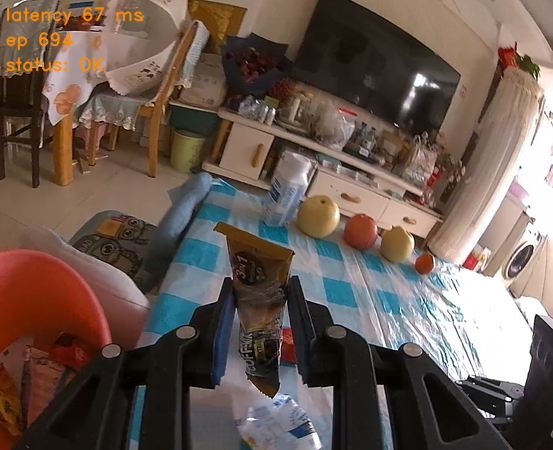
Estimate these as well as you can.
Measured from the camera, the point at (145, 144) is 62.1 in away.
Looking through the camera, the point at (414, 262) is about 22.6 in away.
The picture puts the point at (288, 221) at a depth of 18.9 in.
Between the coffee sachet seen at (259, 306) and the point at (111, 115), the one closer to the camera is the coffee sachet seen at (259, 306).
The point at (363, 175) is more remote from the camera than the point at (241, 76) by 14.8 in.
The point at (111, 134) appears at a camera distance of 53.6 in.
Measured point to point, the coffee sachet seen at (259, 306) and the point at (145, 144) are 72.9 in apart.
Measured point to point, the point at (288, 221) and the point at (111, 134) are 61.4 in apart.
